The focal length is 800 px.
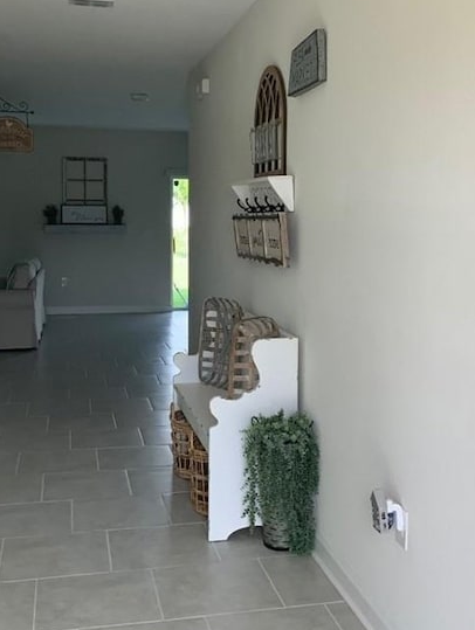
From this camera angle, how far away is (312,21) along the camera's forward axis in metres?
3.25

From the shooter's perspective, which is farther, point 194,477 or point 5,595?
point 194,477

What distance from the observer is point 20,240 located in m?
10.8

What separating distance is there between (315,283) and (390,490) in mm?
1003

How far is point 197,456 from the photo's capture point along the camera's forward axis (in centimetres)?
372

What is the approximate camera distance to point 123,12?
438 cm

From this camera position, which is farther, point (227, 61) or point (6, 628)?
point (227, 61)

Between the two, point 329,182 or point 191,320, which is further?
point 191,320

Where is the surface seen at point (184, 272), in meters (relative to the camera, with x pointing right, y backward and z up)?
(-0.78, -11.63, 0.62)

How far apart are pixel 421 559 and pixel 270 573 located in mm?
957

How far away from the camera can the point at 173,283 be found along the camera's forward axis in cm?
1144

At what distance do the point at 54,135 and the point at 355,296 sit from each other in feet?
28.5

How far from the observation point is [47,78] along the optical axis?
22.1 feet

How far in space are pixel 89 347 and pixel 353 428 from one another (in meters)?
5.83

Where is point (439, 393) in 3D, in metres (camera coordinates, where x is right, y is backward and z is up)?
(0.56, -2.21, -0.22)

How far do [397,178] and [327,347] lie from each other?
908 millimetres

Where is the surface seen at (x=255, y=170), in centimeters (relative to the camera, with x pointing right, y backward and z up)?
(10, -415, 76)

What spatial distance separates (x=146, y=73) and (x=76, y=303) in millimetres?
5329

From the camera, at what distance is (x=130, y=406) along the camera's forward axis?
5.82m

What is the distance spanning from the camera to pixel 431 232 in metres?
2.23

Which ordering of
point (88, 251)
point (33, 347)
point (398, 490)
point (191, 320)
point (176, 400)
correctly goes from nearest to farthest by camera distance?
point (398, 490) → point (176, 400) → point (191, 320) → point (33, 347) → point (88, 251)

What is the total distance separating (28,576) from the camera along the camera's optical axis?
3148 mm

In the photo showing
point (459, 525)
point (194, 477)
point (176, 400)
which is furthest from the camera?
point (176, 400)
